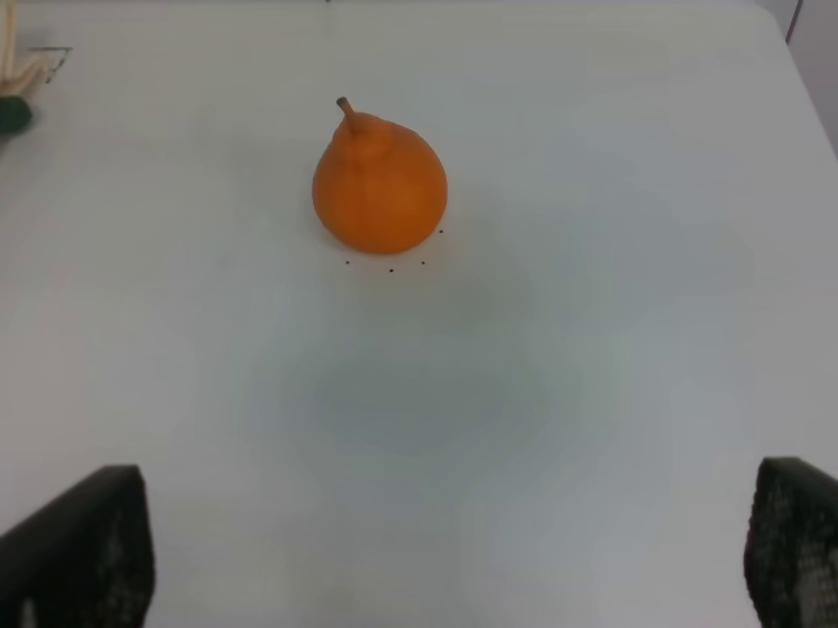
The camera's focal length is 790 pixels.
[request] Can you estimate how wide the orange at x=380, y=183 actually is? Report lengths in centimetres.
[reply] 8.0 cm.
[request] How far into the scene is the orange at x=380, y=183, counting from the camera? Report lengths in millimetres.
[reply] 451 mm.
